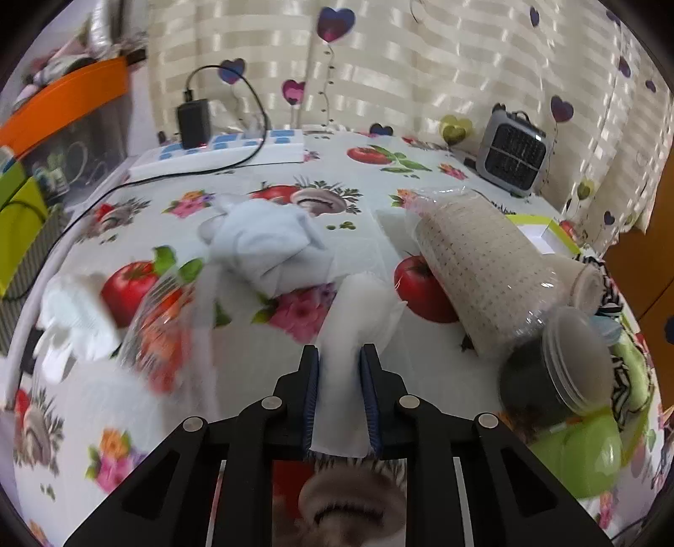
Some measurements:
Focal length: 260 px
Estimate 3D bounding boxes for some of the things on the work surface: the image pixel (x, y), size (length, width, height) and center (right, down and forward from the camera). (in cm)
clear plastic bag: [156, 344], [6.7, 5.0, 2.9], [-9.9, 3.6, 12.6] cm

